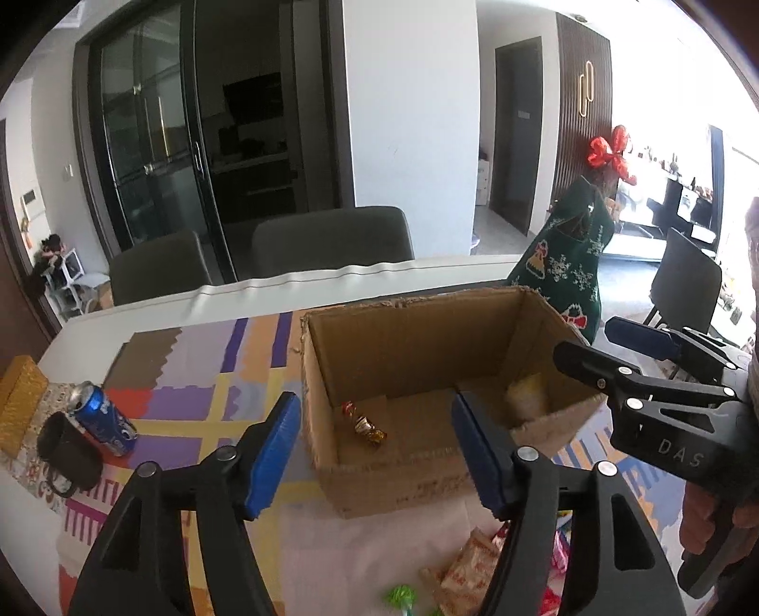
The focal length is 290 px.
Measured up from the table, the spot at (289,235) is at 7 cm.
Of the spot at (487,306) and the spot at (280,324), the spot at (487,306) is higher.
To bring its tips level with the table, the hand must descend 19 cm.
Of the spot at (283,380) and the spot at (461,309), the spot at (461,309) is higher.
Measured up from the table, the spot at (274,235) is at 8 cm.
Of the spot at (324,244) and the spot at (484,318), the spot at (484,318) is higher.
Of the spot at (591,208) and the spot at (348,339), the spot at (591,208) is higher.
